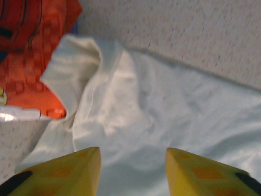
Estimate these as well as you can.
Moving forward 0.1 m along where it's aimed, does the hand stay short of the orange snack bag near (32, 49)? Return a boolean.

false

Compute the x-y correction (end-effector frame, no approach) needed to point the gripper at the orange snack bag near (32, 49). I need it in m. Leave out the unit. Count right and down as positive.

-0.086, -0.049

